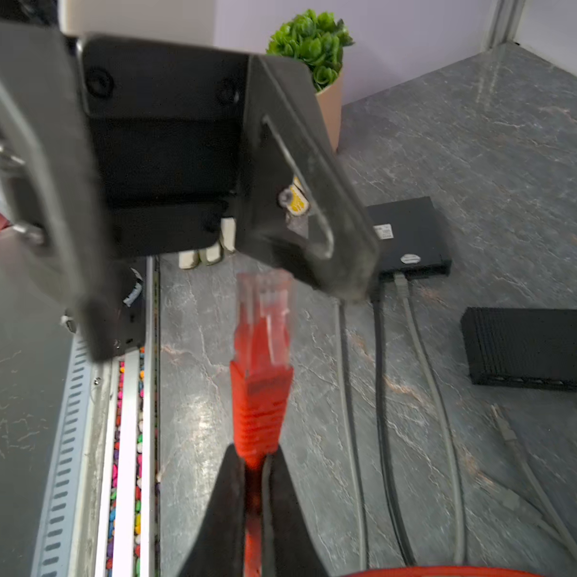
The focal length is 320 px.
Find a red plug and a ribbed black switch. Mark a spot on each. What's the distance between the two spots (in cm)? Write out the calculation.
Red plug: at (262, 339), depth ≈ 7.4 cm
Ribbed black switch: at (571, 350), depth ≈ 28.5 cm
Gap across the image ≈ 28.5 cm
Depth gap = 28.5 − 7.4 = 21.1 cm
Straight-line distance = √(gap across the image² + depth gap²) = √(28.5² + 21.1²) = 35.5 cm
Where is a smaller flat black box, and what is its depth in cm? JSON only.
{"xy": [407, 234], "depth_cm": 39.8}
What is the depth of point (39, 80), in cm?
7.2
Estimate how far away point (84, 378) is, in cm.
44.4
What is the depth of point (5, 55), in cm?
7.3
